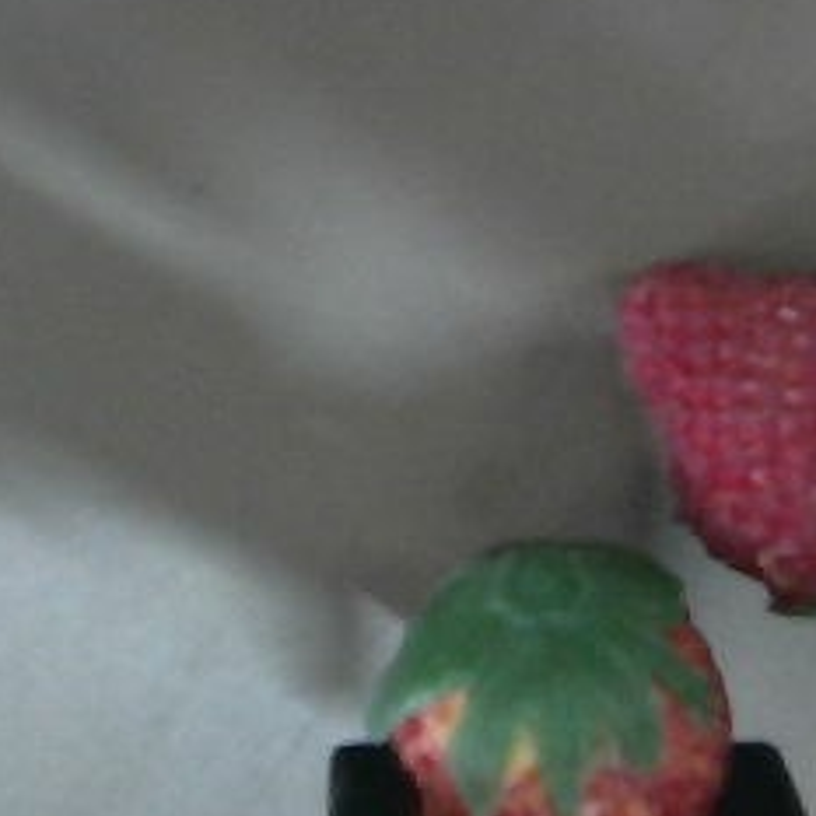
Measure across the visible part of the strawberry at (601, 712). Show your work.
True span ≈ 2.9 cm
Endpoints: (420, 796), (713, 662)
Apparent span = √((713 - 420)² + (796 - 662)²) = 322 px
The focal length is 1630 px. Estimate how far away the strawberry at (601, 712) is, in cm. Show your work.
Distance = focal length · true span / apparent span = 1630 · 2.9 / 322 = 14.7 cm
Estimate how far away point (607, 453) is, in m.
0.17
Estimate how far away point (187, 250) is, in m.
0.15
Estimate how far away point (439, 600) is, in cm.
15.2
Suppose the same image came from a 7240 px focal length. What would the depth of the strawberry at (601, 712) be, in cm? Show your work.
Distance = focal length · true span / apparent span = 7240 · 2.9 / 322 = 65.2 cm
